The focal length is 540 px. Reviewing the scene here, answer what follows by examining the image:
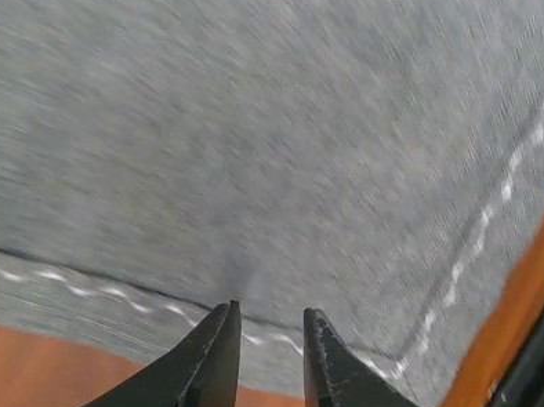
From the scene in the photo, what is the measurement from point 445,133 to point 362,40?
0.147 feet

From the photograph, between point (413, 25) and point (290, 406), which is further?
point (290, 406)

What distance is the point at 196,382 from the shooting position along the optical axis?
0.091m

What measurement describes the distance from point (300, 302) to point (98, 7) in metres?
0.119

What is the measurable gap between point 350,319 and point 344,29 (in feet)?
0.349

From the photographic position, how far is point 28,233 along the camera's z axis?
176 mm

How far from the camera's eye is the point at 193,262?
0.189 meters

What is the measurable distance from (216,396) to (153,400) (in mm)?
31

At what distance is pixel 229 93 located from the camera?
0.567ft

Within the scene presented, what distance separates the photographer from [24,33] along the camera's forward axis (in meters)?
0.158

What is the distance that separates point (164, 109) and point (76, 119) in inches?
1.05

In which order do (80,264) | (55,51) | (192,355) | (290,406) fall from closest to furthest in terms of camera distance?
(192,355), (55,51), (80,264), (290,406)

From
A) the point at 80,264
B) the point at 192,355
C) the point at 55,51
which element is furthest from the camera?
the point at 80,264

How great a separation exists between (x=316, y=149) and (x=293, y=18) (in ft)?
0.139

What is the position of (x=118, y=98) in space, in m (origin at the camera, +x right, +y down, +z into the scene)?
(-0.047, -0.032, 0.168)

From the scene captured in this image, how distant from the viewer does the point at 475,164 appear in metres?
0.195

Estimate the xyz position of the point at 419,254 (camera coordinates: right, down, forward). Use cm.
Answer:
(5.6, 2.0, 20.3)

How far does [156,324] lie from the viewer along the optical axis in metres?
0.194

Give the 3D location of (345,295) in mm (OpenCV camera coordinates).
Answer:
(28, 35, 203)

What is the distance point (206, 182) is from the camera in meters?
0.181

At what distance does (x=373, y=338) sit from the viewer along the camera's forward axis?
0.211 m

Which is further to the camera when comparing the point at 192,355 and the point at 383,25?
the point at 383,25

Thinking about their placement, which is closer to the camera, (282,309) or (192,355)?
(192,355)
